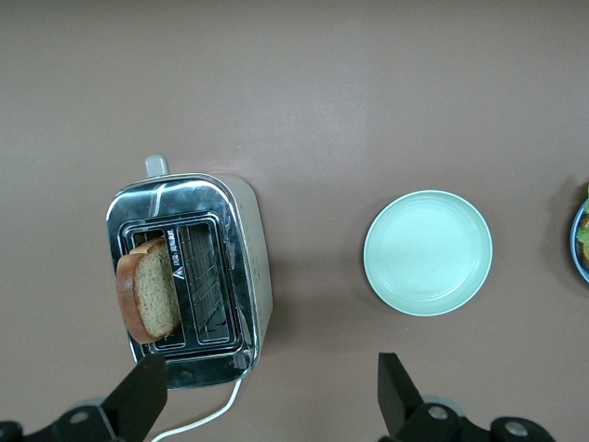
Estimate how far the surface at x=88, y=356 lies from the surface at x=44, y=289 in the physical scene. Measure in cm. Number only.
13.6
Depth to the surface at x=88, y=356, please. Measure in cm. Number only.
61.3
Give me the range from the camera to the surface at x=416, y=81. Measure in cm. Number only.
54.6
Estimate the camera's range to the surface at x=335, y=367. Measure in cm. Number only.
60.2
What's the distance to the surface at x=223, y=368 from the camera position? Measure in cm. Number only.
41.6
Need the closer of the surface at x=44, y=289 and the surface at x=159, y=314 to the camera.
surface at x=159, y=314
